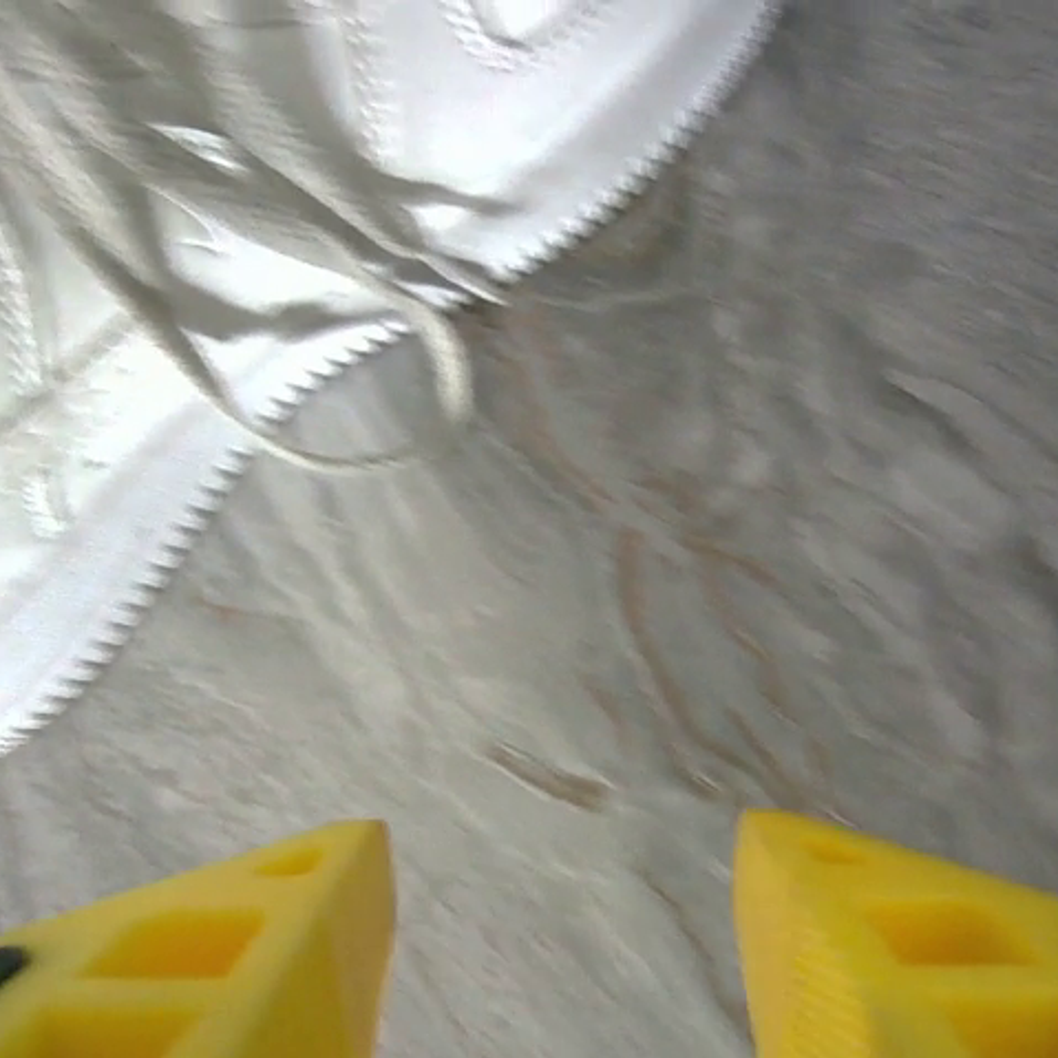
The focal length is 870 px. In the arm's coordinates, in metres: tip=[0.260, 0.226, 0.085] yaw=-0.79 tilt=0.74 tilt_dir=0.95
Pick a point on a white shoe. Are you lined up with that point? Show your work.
White shoe: pixel (38, 458)
Where the gripper would land if lowered straight down: (621, 828)
Gap right in the image ≈ -0.083 m
Gap up in the image ≈ 0.057 m
Image right, in the arm's axes = (cos(yaw), sin(yaw)) = (cos(-0.79), sin(-0.79)) = (0.704, -0.710)
Image up, in the arm's axes = (-sin(yaw), cos(yaw)) = (0.710, 0.704)
Move = gap right × image right + gap up × image up = -0.083 × (0.704, -0.710) + 0.057 × (0.710, 0.704) = (-0.018, 0.099) m
Goal = tip + move = (0.260, 0.226) + (-0.018, 0.099) = (0.242, 0.325) m
Length of the move = √((-0.018)² + 0.099²) = 0.101 m
Lined up (within 0.02 m)? 0.101 ≥ 0.02, so no
